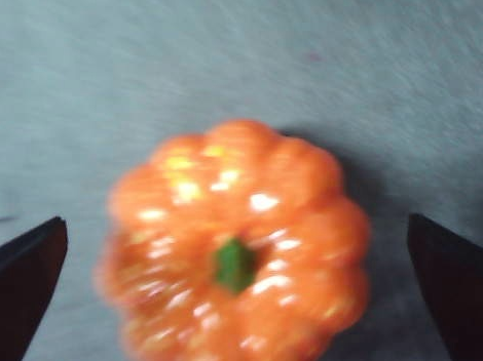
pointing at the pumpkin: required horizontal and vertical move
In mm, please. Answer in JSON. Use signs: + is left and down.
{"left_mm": 2, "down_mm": 6}
